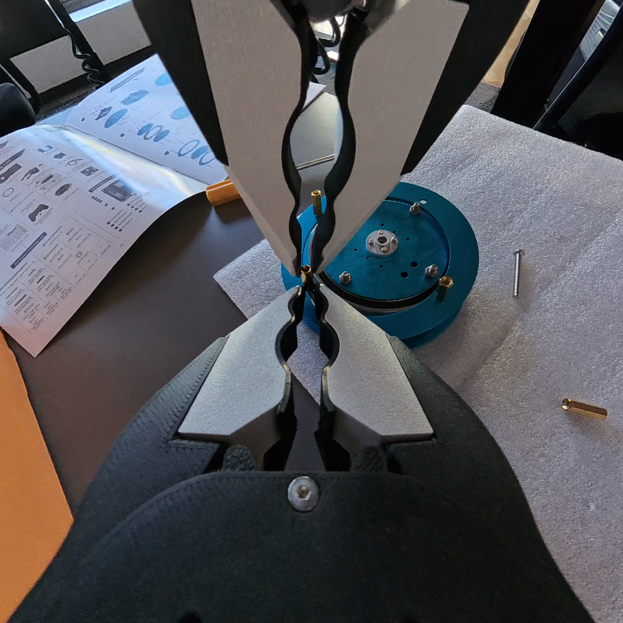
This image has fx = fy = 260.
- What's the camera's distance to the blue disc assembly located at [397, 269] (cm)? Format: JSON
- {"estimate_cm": 15.9}
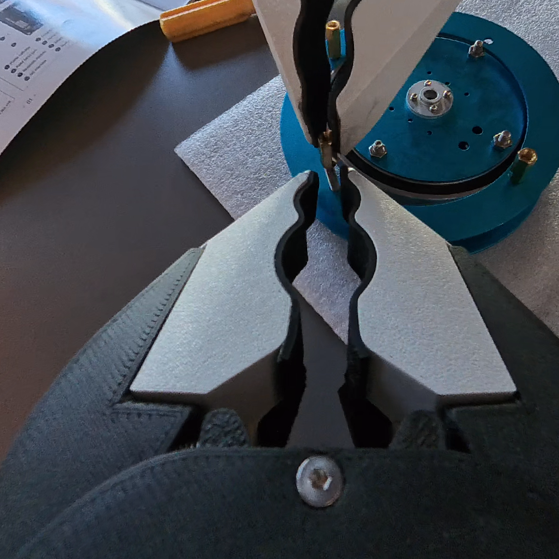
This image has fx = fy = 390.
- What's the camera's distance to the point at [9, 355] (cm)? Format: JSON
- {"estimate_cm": 18.9}
